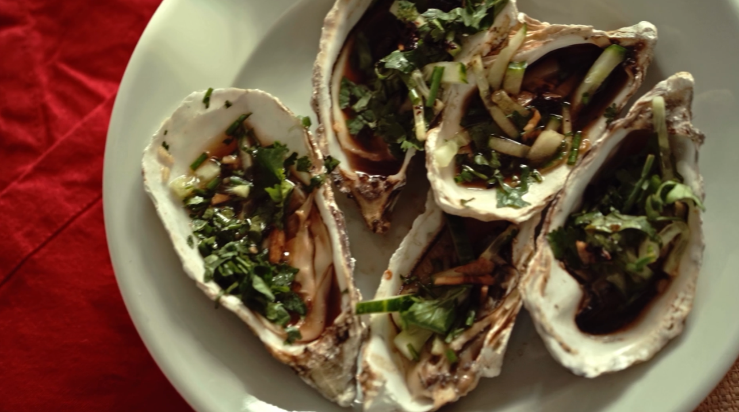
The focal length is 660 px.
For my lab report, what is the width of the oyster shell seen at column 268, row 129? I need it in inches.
I'd put it at 1.9 in.
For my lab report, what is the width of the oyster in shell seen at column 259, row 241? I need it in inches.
I'd put it at 1.9 in.
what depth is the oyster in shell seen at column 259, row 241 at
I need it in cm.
About 19.3 cm from the camera.
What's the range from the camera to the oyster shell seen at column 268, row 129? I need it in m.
The depth is 0.199 m.
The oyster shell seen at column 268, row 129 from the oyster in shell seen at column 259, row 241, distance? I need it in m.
I get 0.034 m.
